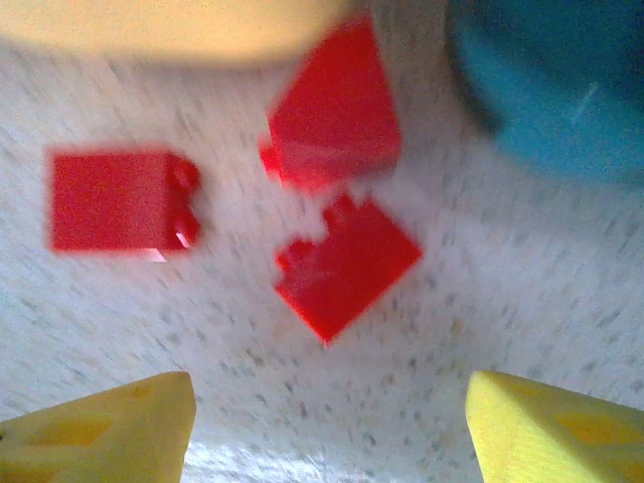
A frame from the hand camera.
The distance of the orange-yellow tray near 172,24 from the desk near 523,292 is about 11.6 cm.
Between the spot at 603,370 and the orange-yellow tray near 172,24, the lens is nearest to the orange-yellow tray near 172,24.
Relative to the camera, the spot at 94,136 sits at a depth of 13.1 cm.
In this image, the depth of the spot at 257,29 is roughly 9.6 cm.
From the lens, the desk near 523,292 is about 11.5 cm away.
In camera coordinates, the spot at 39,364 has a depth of 13.4 cm.
